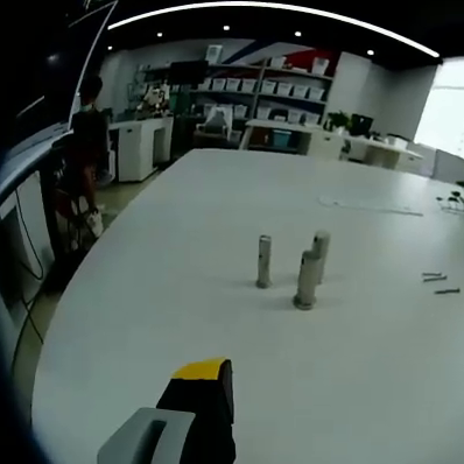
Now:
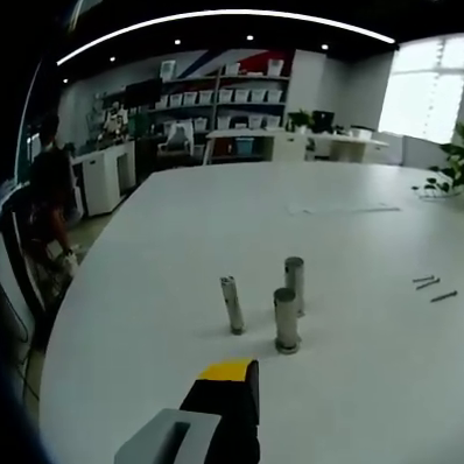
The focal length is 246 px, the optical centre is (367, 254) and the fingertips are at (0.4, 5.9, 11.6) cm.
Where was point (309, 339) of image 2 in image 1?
[324, 303]
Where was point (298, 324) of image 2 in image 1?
[315, 289]
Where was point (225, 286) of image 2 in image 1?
[262, 242]
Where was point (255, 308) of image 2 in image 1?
[279, 271]
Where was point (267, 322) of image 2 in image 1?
[289, 282]
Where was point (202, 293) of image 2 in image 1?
[232, 253]
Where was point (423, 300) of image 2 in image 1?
[428, 291]
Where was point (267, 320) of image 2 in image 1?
[289, 281]
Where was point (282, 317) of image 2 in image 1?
[306, 276]
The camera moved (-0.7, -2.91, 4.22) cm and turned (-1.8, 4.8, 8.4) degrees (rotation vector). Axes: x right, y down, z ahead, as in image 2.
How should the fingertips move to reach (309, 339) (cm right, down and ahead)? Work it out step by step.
In image 1: (324, 303)
Lens distortion: too large to triangulate
Estimated depth ≈ 23.2 cm
Right of the camera ≈ -5.8 cm
Down from the camera ≈ 8.6 cm
From the fingertips = (right, down, depth) - fingertips = (-5.8, 8.6, 23.2) - (0.4, 5.9, 11.6) = (-6.2, 2.7, 11.6) cm
Would the fingertips close on that exact spot? no
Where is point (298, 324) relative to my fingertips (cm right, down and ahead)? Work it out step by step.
In image 1: (315, 289)
Lens distortion: too large to triangulate
Estimated depth ≈ 24.8 cm
Right of the camera ≈ -7.4 cm
Down from the camera ≈ 7.5 cm
From the fingertips = (right, down, depth) - fingertips = (-7.4, 7.5, 24.8) - (0.4, 5.9, 11.6) = (-7.8, 1.6, 13.2) cm
Would the fingertips close on that exact spot? no
